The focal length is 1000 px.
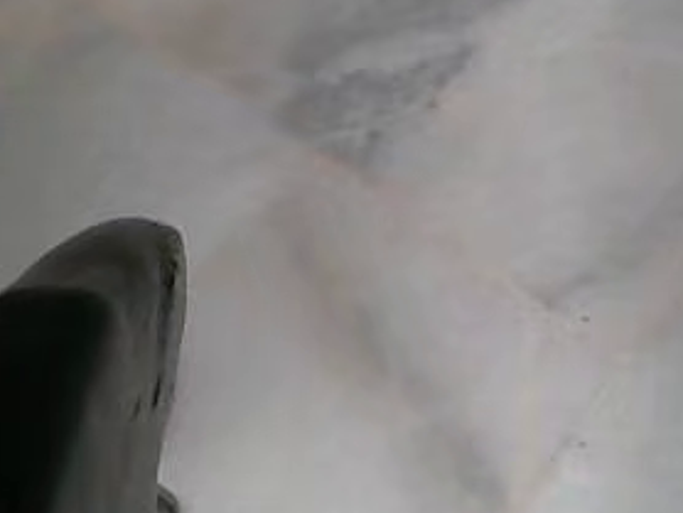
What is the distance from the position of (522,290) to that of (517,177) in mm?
74

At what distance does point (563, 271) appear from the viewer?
2.156ft

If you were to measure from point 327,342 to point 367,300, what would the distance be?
0.122ft

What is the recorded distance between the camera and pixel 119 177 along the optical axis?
636 mm

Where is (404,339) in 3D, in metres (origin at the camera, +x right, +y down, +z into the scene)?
(0.040, 0.053, 0.654)

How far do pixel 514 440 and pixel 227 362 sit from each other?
0.195m

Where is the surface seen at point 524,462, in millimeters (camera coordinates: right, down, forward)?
(119, 134, 669)

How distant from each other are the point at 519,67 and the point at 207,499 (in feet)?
1.132

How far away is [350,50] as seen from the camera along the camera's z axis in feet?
2.084

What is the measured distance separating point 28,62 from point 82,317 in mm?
598

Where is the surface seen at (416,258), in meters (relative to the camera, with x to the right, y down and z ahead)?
(0.048, 0.001, 0.651)

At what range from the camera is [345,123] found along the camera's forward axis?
640 mm

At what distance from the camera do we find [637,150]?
2.132ft

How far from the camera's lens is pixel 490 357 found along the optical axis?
0.661m

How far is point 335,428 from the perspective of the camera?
65.7 centimetres

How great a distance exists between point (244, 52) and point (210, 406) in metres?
0.229

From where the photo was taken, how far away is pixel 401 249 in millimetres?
650

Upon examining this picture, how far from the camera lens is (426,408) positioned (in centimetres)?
66.0
